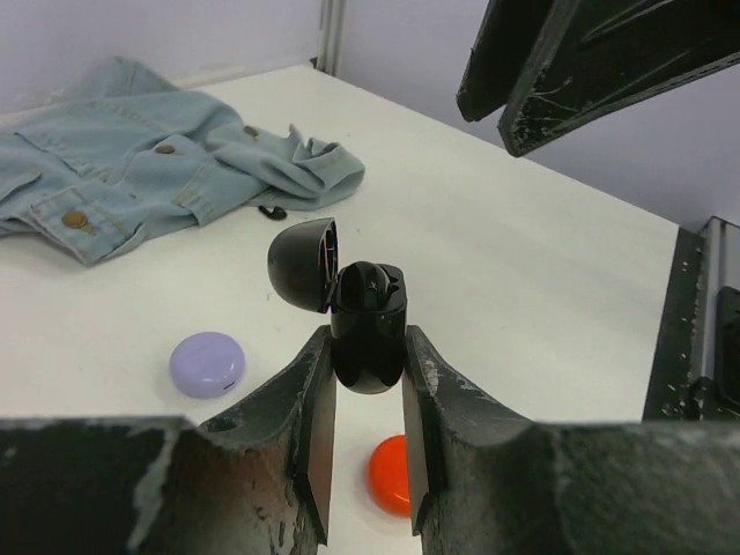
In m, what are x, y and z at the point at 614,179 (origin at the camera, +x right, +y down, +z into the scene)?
(0.381, -0.155, 0.719)

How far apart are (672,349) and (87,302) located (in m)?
0.525

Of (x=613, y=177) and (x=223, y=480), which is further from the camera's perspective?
(x=613, y=177)

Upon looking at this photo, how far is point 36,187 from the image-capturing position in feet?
1.268

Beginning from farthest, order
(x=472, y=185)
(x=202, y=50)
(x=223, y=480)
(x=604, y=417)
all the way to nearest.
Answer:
1. (x=202, y=50)
2. (x=472, y=185)
3. (x=604, y=417)
4. (x=223, y=480)

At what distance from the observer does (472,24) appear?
2.370ft

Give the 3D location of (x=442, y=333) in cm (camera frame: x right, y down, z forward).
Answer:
(5.6, 4.9, 39.0)

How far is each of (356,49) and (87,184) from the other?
62.7 cm

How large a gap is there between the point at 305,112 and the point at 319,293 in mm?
632

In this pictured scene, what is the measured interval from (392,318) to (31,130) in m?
0.499

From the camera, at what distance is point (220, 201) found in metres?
0.436

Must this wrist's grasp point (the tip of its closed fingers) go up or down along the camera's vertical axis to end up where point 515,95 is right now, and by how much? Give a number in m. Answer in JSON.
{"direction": "up", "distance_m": 0.076}

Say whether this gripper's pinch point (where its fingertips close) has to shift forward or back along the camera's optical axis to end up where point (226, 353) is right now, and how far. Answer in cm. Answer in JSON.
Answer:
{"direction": "forward", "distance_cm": 16.3}

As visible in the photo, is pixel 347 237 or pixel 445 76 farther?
pixel 445 76

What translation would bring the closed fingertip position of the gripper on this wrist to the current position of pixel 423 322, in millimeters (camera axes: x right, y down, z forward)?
(43, 21, 247)

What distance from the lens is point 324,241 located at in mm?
117

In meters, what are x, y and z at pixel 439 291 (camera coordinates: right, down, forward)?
(0.060, 0.015, 0.430)

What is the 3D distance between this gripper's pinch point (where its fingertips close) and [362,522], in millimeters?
168

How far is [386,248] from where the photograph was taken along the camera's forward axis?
0.465 meters

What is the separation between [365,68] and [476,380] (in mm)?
708

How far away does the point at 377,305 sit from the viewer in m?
0.115

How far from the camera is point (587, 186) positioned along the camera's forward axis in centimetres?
67.4

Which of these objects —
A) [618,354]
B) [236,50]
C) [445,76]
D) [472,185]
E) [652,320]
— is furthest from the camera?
[445,76]

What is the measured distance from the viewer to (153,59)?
0.608 meters

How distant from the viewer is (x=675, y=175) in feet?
2.197

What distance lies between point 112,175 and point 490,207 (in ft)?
1.384

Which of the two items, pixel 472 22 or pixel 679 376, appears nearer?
pixel 679 376
